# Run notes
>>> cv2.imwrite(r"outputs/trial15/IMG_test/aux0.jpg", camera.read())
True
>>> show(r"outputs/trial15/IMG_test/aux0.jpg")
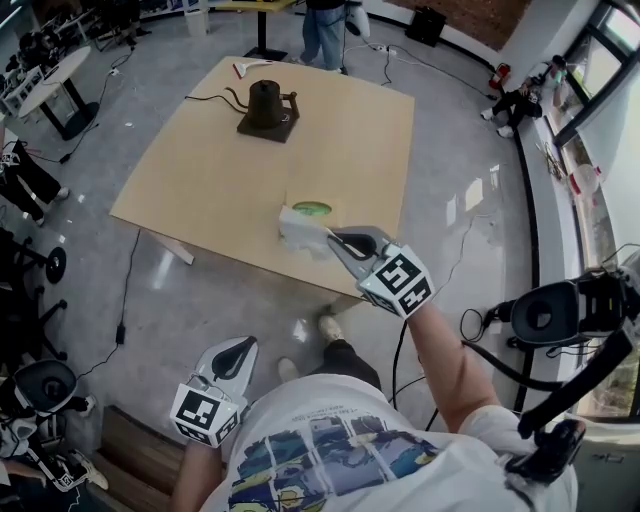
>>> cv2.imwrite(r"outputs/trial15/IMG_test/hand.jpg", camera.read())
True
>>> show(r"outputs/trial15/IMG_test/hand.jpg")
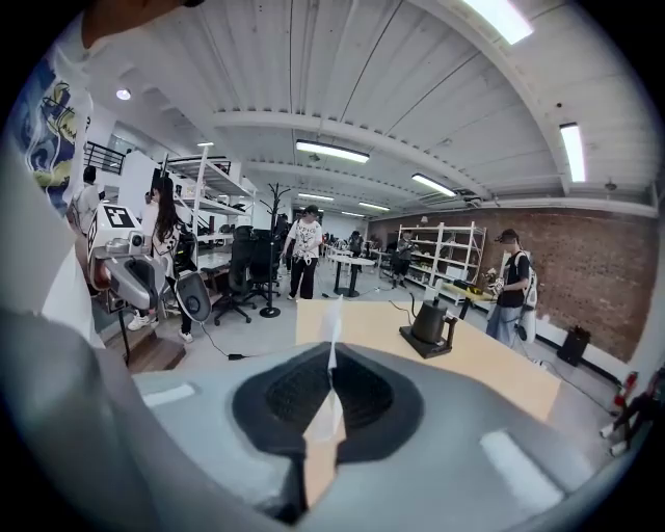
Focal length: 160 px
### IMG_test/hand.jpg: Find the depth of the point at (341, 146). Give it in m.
2.46 m

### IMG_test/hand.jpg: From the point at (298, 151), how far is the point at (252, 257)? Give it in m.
2.50 m

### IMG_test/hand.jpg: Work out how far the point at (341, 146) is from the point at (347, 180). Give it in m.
1.39 m

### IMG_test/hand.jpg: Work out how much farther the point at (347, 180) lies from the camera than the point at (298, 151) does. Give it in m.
1.02 m

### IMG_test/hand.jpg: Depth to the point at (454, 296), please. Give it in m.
3.29 m

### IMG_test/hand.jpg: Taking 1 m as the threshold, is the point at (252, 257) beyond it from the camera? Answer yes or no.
yes

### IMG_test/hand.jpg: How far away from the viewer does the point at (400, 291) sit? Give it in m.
3.94 m

